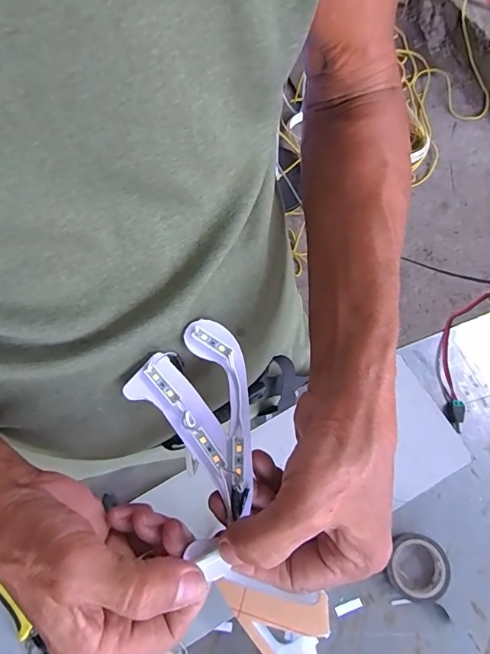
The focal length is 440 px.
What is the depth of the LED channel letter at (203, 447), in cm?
24.5
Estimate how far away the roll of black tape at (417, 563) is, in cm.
41.0
